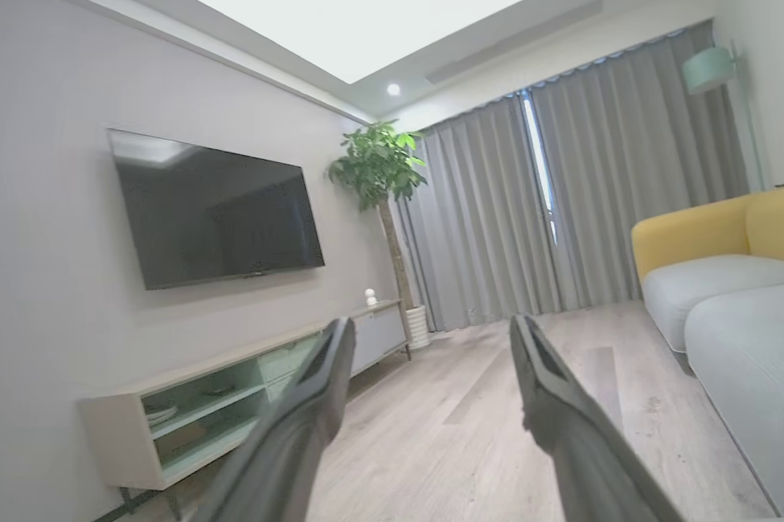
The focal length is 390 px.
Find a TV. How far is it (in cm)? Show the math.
Position in the image: (217, 208)
Opposite edges: (209, 147), (227, 279)
Apparent size = sqrt((227 - 209)^2 + (279 - 147)^2) = 133 px
Physical size: about 72.2 cm
Depth = focal length * physical size / apparent size = 390 * 72.2 / 133 = 211.7 cm
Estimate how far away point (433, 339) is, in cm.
380.6
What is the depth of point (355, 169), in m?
3.227
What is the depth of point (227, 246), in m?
2.099
